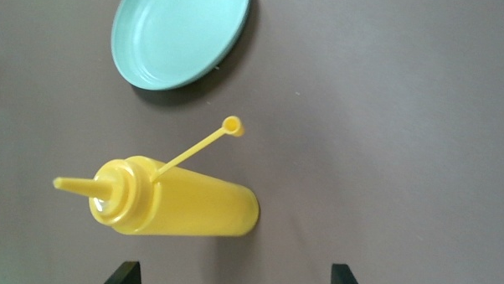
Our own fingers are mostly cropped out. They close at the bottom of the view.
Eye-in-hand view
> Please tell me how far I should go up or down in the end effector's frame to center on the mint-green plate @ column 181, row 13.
It's 0.204m up.
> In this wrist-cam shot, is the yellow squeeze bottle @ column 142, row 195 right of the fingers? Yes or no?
No
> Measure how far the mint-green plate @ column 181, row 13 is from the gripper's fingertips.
Estimated at 0.344m.
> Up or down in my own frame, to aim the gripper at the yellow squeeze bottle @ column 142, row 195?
The gripper should go up.
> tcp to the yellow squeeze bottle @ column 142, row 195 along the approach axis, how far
Around 0.019m to go.
